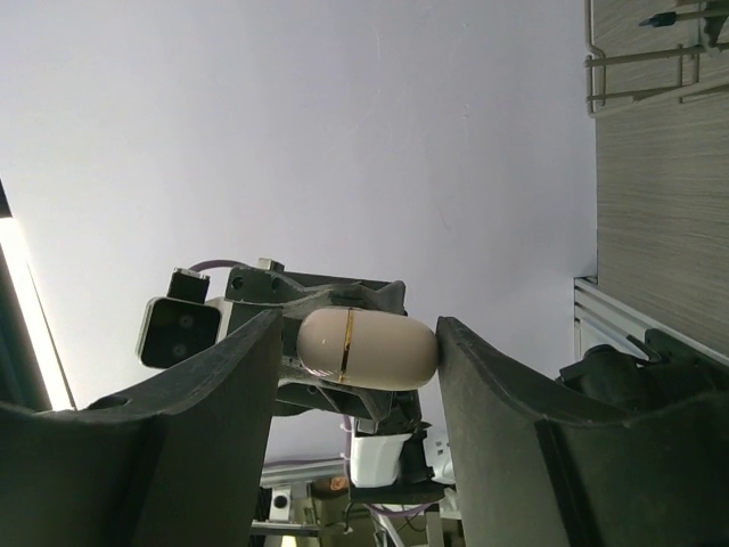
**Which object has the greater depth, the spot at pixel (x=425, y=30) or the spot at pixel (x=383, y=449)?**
the spot at pixel (x=425, y=30)

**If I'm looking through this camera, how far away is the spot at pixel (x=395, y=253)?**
74.7 cm

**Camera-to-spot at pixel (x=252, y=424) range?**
11.1 cm

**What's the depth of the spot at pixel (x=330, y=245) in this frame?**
74.2 cm

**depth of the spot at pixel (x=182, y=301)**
26.9 cm

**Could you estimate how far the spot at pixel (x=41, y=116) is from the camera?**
68.7 cm

